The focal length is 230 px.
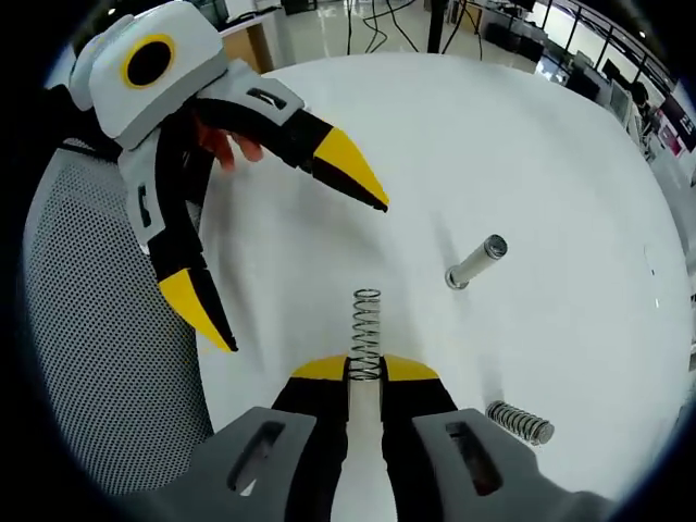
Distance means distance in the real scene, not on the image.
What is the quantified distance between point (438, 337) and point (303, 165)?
0.130 metres

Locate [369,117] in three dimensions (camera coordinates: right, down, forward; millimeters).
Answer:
(13, -146, 210)

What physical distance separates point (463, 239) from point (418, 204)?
0.143 feet

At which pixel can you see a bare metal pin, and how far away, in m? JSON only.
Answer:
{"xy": [475, 263], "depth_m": 0.108}

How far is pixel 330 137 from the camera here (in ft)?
0.344

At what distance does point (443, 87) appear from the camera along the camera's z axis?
23.7 centimetres

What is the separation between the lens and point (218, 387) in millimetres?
127

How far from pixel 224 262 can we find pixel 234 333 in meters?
0.056

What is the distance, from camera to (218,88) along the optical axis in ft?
0.277

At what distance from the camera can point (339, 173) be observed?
11.0 cm

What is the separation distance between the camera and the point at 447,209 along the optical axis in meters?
0.166

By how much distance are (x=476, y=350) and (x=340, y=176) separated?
135 mm

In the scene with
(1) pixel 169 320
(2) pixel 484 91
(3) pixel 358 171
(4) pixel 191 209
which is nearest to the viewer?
(3) pixel 358 171

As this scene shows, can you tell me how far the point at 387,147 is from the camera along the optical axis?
19.2 centimetres

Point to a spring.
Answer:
[367, 315]

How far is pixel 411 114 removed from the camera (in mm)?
211

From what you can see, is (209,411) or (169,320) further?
(169,320)

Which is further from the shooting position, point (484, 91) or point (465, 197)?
point (484, 91)

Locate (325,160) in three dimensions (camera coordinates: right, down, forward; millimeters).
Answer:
(-15, -47, 104)
